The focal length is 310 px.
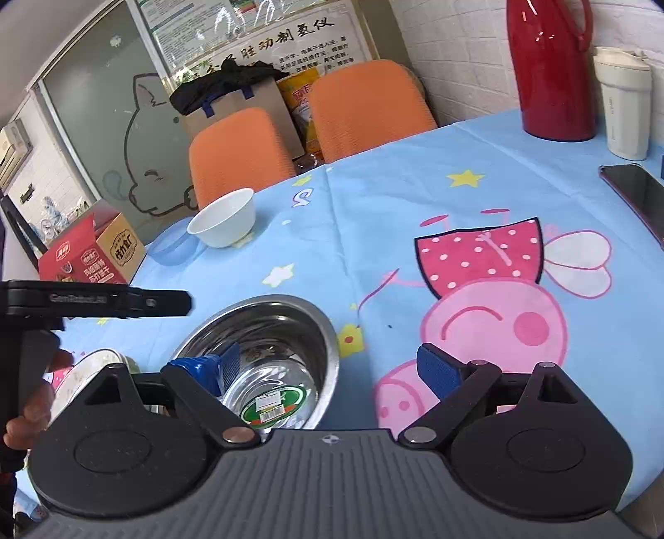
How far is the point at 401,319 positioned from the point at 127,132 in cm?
173.5

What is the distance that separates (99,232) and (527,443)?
62.7 cm

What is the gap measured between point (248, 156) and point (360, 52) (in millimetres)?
758

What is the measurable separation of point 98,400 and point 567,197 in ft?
1.26

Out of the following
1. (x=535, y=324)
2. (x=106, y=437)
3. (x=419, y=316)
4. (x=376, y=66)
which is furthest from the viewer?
(x=376, y=66)

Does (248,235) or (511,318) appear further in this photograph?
(248,235)

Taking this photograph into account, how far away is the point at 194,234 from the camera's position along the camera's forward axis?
40.7cm

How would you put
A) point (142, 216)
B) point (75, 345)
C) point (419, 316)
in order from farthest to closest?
point (142, 216), point (75, 345), point (419, 316)

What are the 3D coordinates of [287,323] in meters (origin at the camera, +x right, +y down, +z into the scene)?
(-0.027, 0.033, 0.187)

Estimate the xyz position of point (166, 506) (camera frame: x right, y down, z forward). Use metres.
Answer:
(-0.026, 0.037, 0.033)

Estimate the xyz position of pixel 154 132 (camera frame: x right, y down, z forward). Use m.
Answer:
(-0.921, -0.713, 1.301)

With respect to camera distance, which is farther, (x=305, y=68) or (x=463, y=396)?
(x=305, y=68)

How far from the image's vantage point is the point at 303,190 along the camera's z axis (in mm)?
493

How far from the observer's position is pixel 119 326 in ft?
1.26

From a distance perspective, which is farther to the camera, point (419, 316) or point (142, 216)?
point (142, 216)

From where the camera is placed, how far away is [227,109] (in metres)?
1.08

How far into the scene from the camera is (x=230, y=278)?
36.4cm

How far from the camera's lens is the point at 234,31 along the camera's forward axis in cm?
102.5

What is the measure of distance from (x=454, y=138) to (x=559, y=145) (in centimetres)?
17.9

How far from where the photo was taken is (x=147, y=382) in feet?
0.25

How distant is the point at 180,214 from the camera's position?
1590 millimetres

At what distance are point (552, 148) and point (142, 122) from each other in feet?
5.58

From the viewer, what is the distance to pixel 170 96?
3.539 ft
